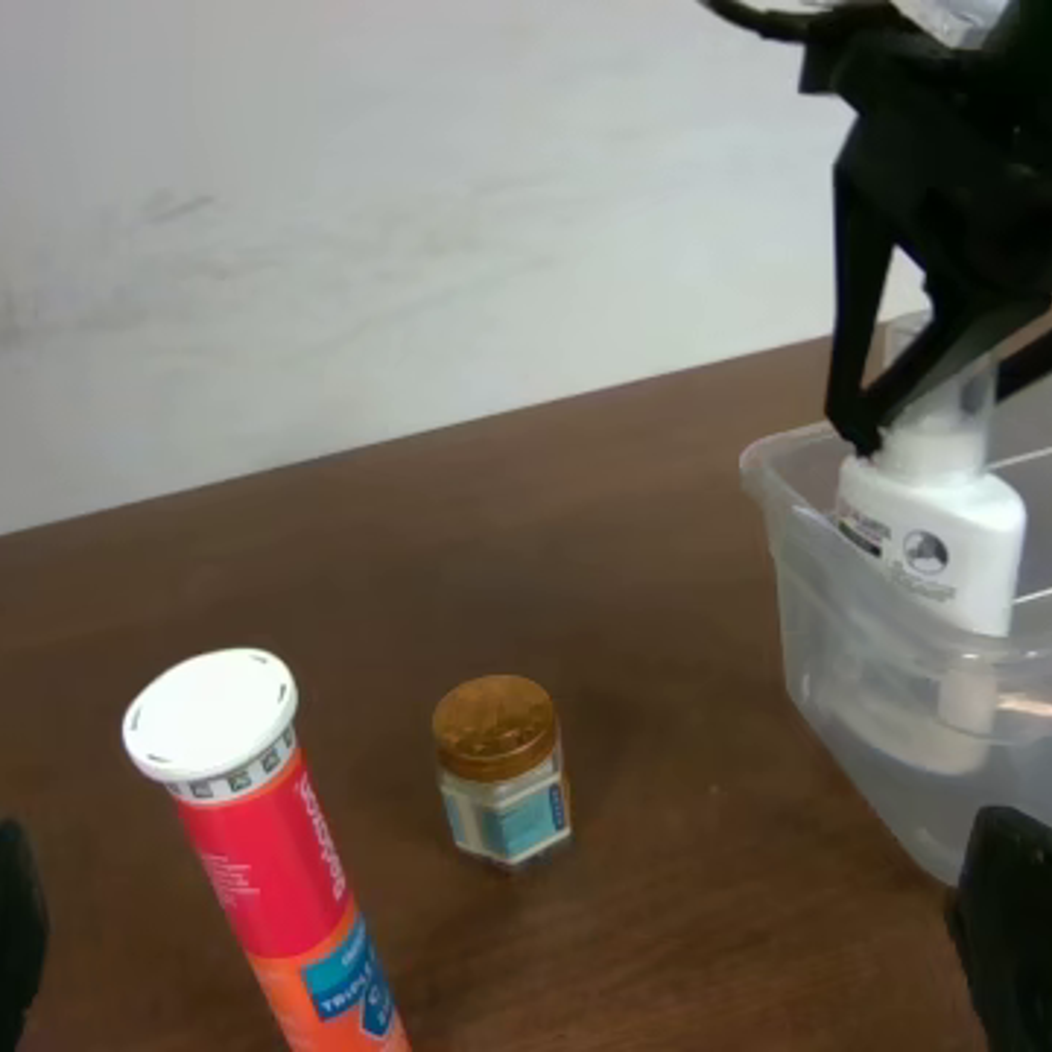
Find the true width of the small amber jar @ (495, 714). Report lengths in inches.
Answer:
1.6 inches.
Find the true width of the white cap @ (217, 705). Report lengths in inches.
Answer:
1.3 inches.
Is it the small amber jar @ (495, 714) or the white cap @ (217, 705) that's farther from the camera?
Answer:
The small amber jar.
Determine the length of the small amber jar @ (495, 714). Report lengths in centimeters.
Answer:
6.1 centimeters.
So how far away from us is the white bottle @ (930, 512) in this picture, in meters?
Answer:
0.253 meters.
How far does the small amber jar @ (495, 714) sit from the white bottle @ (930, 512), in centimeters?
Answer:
13.9 centimeters.
